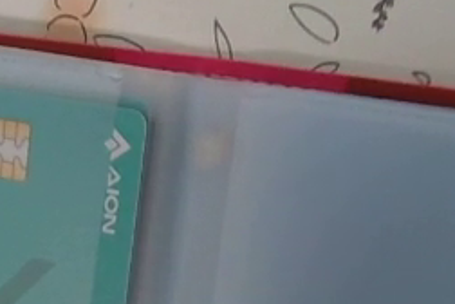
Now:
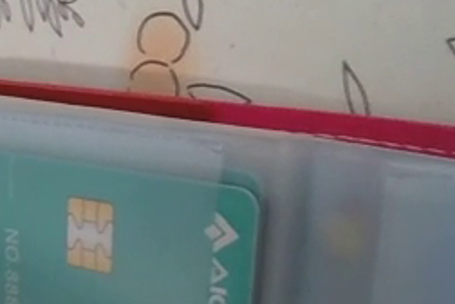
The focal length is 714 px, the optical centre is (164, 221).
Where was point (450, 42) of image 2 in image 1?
[291, 7]
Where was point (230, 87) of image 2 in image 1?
[127, 38]
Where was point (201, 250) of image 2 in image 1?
[100, 159]
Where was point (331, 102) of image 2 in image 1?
[204, 50]
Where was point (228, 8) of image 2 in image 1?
out of view
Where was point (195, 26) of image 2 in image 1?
out of view
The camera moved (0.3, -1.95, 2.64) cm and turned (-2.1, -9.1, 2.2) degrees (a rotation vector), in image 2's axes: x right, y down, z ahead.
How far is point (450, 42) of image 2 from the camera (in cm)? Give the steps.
In image 1: (291, 7)
Lens distortion: small
Corrected for the turn = (291, 7) rotated by (2.1, 9.1, -2.2) degrees = (405, -39)
Shift in y = -39 − 42 = -81 px
Pixels from centre = -39 − 221 = -260 px
Depth = (focal length × move down − pixels from centre × move ahead) ÷ shift = (714 × (-1.95) − (-260) × 2.64) ÷ (-81) = (-1392.3 − (-686.4)) ÷ (-81) = -705.9 ÷ (-81) = 8.7 cm
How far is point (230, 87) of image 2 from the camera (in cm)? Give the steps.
In image 1: (127, 38)
Lens distortion: small
Corrected for the turn = (127, 38) rotated by (2.1, 9.1, -2.2) degrees = (233, 8)
Shift in y = 8 − 87 = -79 px
Pixels from centre = 8 − 221 = -213 px
Depth = (focal length × move down − pixels from centre × move ahead) ÷ shift = (714 × (-1.95) − (-213) × 2.64) ÷ (-79) = (-1392.3 − (-562.32)) ÷ (-79) = -829.98 ÷ (-79) = 10.5 cm
